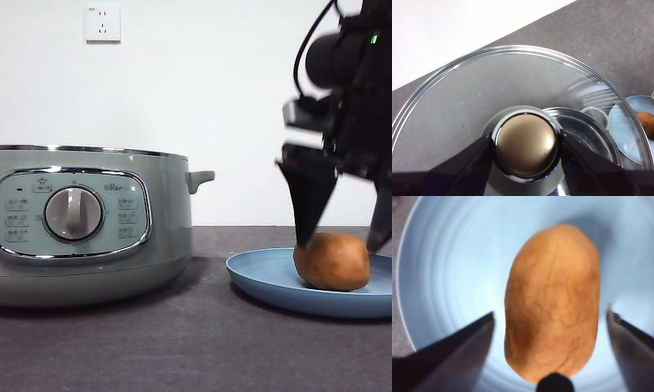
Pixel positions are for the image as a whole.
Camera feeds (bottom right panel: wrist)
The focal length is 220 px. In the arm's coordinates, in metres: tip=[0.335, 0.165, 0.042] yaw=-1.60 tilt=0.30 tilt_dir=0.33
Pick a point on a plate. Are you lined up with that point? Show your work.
Plate: at (451, 255)
Where the gripper would land: (551, 317)
Gap right in the picture ~ -0.074 m
Gap up in the picture ~ 0.035 m
Picture right, in the arm's axes = (cos(yaw), sin(yaw)) = (cos(-1.60), sin(-1.60)) = (-0.029, -1.000)
Picture up, in the arm's axes = (-sin(yaw), cos(yaw)) = (1.000, -0.029)
Move = gap right * picture right + gap up * picture up = -0.074 * (-0.029, -1.000) + 0.035 * (1.000, -0.029) = (0.037, 0.073) m
Target = tip + move = (0.335, 0.165) + (0.037, 0.073) = (0.372, 0.238) m
Length of the move = sqrt(0.037**2 + 0.073**2) = 0.082 m
Lined up (within 0.02 m)? 0.082 >= 0.02, so no
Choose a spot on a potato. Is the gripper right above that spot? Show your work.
Potato: at (553, 324)
Where the gripper would land: (551, 317)
Gap right in the picture ~ 0.004 m
Gap up in the picture ~ 0.005 m (measured parallel to the ground, though from here the point appears below the landing spot)
Picture right, in the arm's axes = (cos(yaw), sin(yaw)) = (cos(-1.60), sin(-1.60)) = (-0.029, -1.000)
Picture up, in the arm's axes = (-sin(yaw), cos(yaw)) = (1.000, -0.029)
Move = gap right * picture right + gap up * picture up = 0.004 * (-0.029, -1.000) + 0.005 * (1.000, -0.029) = (0.005, -0.004) m
Target = tip + move = (0.335, 0.165) + (0.005, -0.004) = (0.340, 0.161) m
Length of the move = sqrt(0.005**2 + (-0.004)**2) = 0.006 m
Lined up (within 0.02 m)? 0.006 < 0.02, so yes
